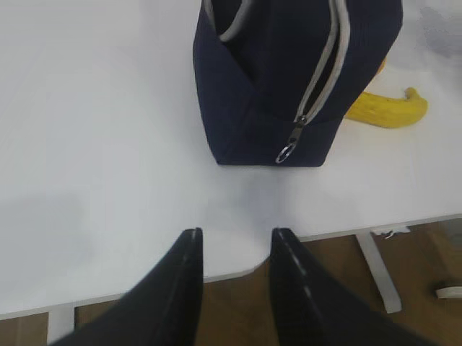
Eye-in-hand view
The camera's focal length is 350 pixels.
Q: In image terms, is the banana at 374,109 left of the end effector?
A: Nope
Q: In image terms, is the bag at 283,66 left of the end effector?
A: Nope
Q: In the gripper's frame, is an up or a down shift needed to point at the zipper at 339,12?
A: Up
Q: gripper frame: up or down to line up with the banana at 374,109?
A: Down
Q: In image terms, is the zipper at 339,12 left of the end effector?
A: Nope
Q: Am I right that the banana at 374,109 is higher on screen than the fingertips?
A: Yep
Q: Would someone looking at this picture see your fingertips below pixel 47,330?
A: Nope
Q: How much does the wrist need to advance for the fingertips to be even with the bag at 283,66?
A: About 20.8cm
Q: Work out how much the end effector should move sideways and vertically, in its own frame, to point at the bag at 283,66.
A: 4.0cm right and 4.3cm up
